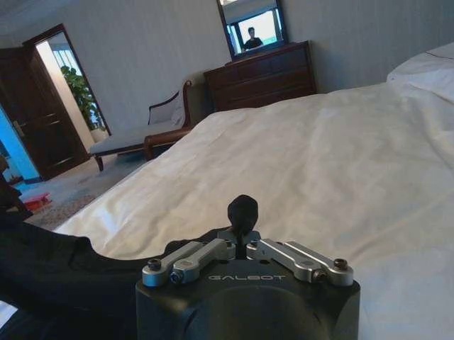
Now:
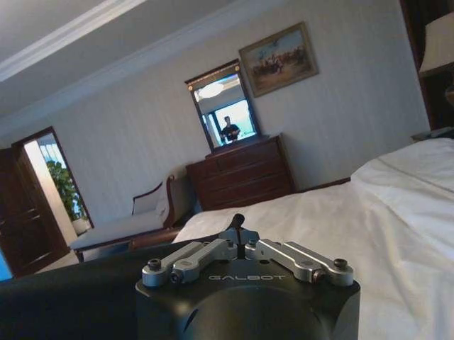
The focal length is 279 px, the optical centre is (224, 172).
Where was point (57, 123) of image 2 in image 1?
[67, 21]
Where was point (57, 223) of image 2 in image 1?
[76, 130]
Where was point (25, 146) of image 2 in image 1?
[37, 47]
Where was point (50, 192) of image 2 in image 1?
[66, 98]
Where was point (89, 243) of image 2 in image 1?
[108, 148]
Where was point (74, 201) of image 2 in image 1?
[91, 111]
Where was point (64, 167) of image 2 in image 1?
[79, 74]
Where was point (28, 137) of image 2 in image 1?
[38, 35]
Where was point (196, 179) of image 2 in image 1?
[214, 88]
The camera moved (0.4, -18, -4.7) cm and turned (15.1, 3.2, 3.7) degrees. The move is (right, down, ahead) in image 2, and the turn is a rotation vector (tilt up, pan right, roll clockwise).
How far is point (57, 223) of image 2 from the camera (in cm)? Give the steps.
In image 1: (76, 130)
Lens distortion: small
With the camera's turn undone = (76, 130) rotated by (-15.1, -3.2, -3.7) degrees = (55, 214)
Parallax in y = 214 - 223 = -9 px, too small to triangulate
Estimated depth ≈ 477.3 cm
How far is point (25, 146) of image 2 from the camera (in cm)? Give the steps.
In image 1: (37, 47)
Lens distortion: small
With the camera's turn undone = (37, 47) rotated by (-15.1, -3.2, -3.7) degrees = (23, 137)
Parallax in y = 137 - 146 = -9 px, too small to triangulate
Estimated depth ≈ 452.8 cm
